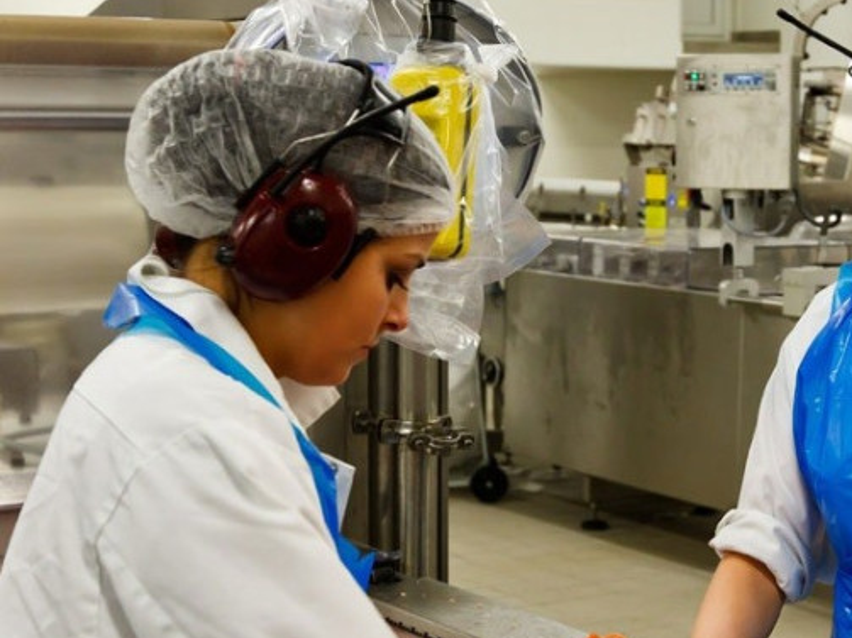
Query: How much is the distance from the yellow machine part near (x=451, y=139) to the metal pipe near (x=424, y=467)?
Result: approx. 0.60 meters
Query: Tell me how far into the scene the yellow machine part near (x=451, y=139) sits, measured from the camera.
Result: approx. 2.88 meters
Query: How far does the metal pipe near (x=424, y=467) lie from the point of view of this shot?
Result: approx. 3.32 meters
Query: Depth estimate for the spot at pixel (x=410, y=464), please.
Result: approx. 3.31 meters
